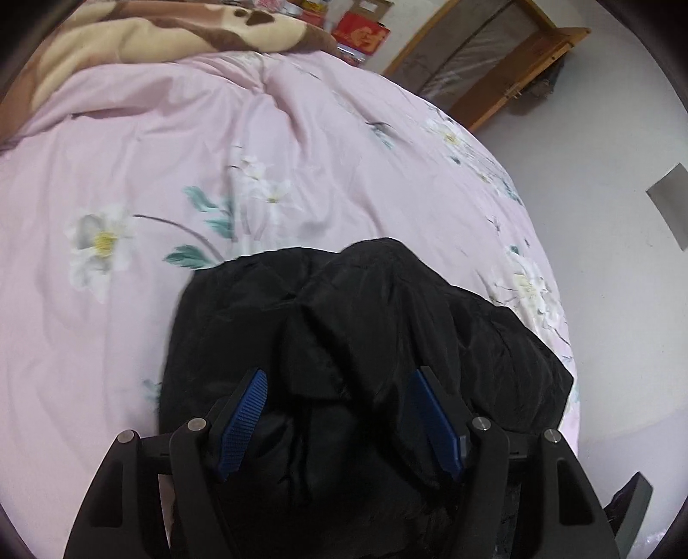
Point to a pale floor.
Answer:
[610, 301]

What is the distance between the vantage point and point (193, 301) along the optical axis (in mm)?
144

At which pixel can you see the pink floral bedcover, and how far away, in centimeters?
(150, 150), 21.5 centimeters

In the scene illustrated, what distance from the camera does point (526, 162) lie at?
1379mm

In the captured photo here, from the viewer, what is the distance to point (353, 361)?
131mm

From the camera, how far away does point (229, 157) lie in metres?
0.251

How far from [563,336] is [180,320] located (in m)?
0.684

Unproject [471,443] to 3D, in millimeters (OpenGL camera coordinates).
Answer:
(38, -42, -62)

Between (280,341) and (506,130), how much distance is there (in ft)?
8.294

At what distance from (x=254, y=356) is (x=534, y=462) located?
5.40 inches

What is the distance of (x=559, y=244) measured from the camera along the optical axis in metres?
1.100

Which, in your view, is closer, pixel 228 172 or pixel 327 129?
pixel 228 172

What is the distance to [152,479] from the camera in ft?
0.178

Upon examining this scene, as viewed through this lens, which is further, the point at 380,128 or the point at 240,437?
the point at 380,128

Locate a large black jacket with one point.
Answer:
(366, 326)

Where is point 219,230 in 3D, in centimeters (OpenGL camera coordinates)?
(-11.0, 6.4, -21.9)

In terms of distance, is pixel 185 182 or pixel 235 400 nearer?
pixel 235 400

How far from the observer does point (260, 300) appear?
0.482 feet

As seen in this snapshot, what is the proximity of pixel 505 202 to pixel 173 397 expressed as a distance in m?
0.824

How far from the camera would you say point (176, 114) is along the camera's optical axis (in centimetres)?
23.9
